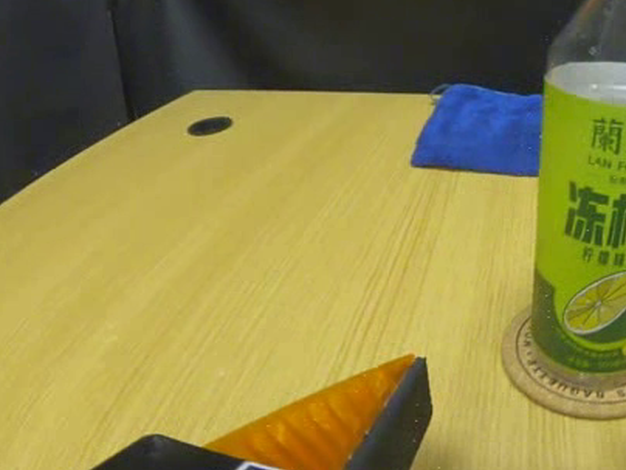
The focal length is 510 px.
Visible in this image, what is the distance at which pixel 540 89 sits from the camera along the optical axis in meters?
0.464

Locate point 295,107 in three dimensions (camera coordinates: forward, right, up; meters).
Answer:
(0.550, -0.027, 0.159)

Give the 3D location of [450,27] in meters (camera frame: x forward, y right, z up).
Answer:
(0.471, 0.134, 0.254)

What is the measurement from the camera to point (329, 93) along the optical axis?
0.581 m

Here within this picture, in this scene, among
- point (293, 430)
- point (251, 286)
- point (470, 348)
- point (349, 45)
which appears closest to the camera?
point (293, 430)

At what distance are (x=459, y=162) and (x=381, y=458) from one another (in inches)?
11.80

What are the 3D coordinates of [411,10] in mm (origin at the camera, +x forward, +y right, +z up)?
(480, 90, 276)

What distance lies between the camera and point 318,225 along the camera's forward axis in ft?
1.062

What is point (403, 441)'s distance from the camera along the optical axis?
0.127 m

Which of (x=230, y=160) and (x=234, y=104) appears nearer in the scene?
(x=230, y=160)

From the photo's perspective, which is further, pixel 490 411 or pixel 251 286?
pixel 251 286

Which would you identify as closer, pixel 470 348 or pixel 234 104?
pixel 470 348

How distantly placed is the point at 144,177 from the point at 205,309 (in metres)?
0.216

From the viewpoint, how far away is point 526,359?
0.627 ft

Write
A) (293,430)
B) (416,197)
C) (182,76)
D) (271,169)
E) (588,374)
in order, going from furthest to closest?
1. (182,76)
2. (271,169)
3. (416,197)
4. (588,374)
5. (293,430)

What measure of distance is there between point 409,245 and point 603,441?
168 millimetres

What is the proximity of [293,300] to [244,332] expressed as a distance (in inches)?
1.38

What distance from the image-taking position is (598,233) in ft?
0.417

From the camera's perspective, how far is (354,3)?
50.7 centimetres

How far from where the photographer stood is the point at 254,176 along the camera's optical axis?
1.322ft

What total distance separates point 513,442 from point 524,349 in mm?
52

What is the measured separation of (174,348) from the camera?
0.244m

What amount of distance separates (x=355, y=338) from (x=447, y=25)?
1.342 feet
